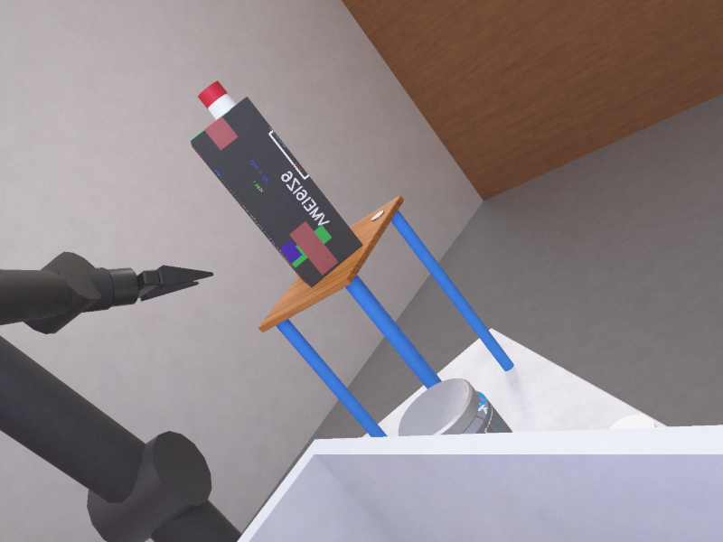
> Quick check: how far is the surface at (659, 399) from the box at (276, 191)?
Roughly 1570 millimeters
> Estimate the real-world distance between the surface at (143, 406) and the surface at (56, 287).
Roughly 1940 millimeters
> Checking: how far is the box at (276, 191) from my camera right now?
Roughly 628 millimeters
> Quick sanity check: the surface at (105, 319) more than 6000 millimeters out from the camera? Write 1 for yes and 0 for no.
0
> Measure the surface at (401, 537) to the surface at (266, 182), straight line.
Roughly 355 millimeters
> Does the surface at (659, 399) appear deeper in the image than the surface at (401, 537)? Write 1 for yes and 0 for no.
1
> Estimate the distance from the camera to the surface at (56, 287).
Roughly 875 millimeters
> For the surface at (266, 182) and the surface at (433, 537), which is farther from the camera?
The surface at (266, 182)
